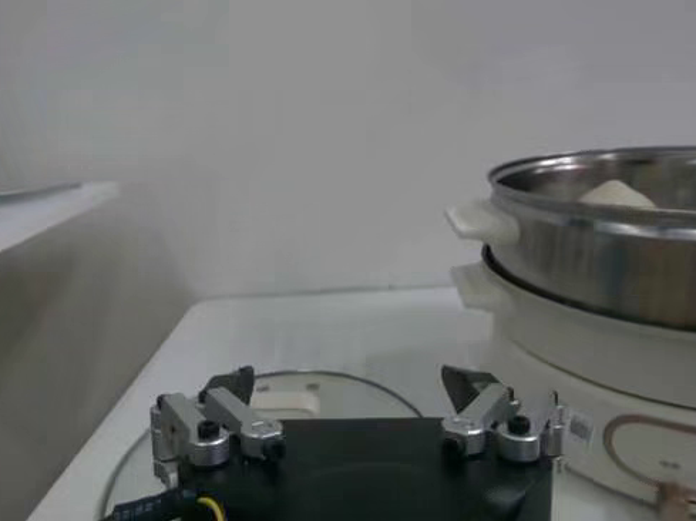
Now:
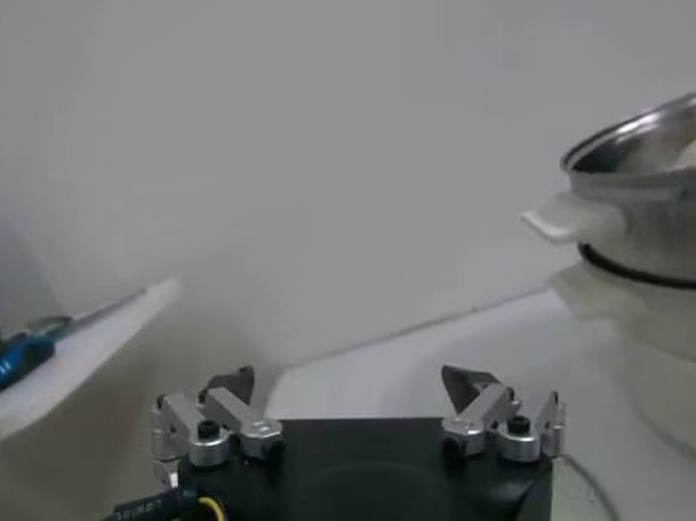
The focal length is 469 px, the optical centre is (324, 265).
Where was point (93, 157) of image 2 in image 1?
[55, 35]
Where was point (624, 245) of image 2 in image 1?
[513, 253]
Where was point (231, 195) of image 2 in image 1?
[189, 117]
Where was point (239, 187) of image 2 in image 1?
[200, 112]
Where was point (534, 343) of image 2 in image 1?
[428, 327]
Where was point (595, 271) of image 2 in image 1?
[487, 270]
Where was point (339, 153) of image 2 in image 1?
[304, 108]
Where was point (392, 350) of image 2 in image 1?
[304, 305]
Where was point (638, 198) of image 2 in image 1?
[533, 216]
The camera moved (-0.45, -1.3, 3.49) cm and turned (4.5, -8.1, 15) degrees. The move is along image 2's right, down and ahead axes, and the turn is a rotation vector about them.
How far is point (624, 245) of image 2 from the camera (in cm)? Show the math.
In image 1: (513, 253)
Lens distortion: small
Corrected for the turn = (513, 253) rotated by (-4.5, 8.1, -15) degrees = (588, 229)
Disparity in x = 588 - 624 = -36 px
Pixels from centre = 588 - 324 = 264 px
Depth = (focal length × move right - pixels from centre × move ahead) / disparity = (469 × (-0.45) - 264 × 3.49) / (-36) = (-211.05 - 921.36) / (-36) = -1132.41 / (-36) = 31.5 cm
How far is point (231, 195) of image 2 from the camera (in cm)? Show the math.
In image 1: (189, 117)
Lens distortion: small
Corrected for the turn = (189, 117) rotated by (-4.5, 8.1, -15) degrees = (233, 190)
Disparity in y = 190 - 195 = -5 px, too small to triangulate
Depth by eye ≈ 67.5 cm
